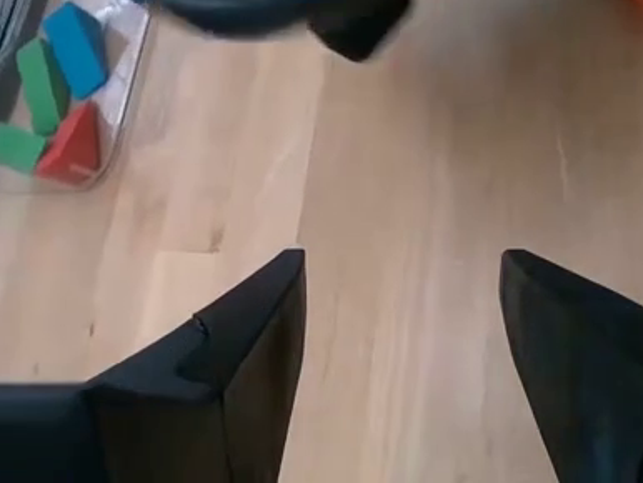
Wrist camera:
[request] If a level laser beam moves downward across the image from its top, which of the cyan block located at x=70, y=25 or the red block located at x=67, y=165 does it cross first?
A) the red block
B) the cyan block
[reply] B
[request] Which gripper side, left or right, should face away from the cyan block located at x=70, y=25 for a sideways push, as the camera sees it?
A) left
B) right
[reply] B
